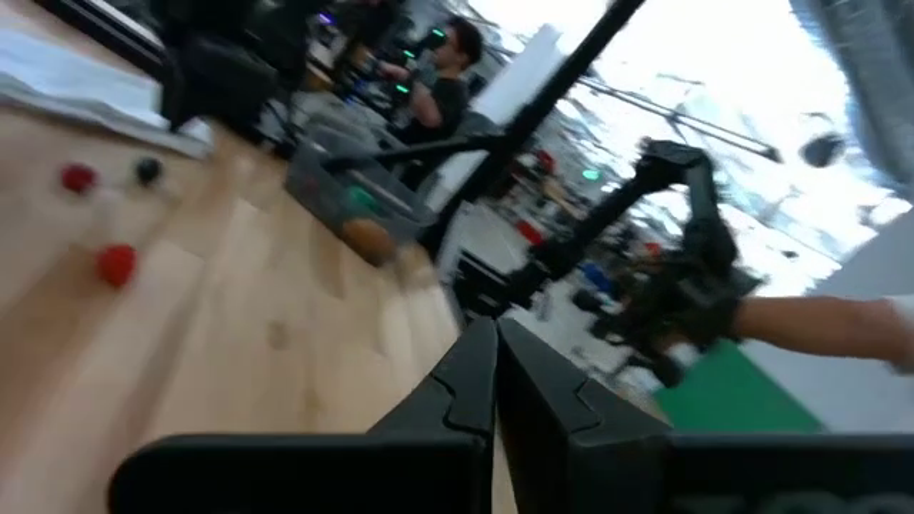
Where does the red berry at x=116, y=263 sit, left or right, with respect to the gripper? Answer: Left
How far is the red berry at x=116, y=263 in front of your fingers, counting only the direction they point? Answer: ~0.182 m
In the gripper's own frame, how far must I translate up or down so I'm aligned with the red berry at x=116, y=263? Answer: Down: 0.048 m
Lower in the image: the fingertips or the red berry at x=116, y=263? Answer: The fingertips
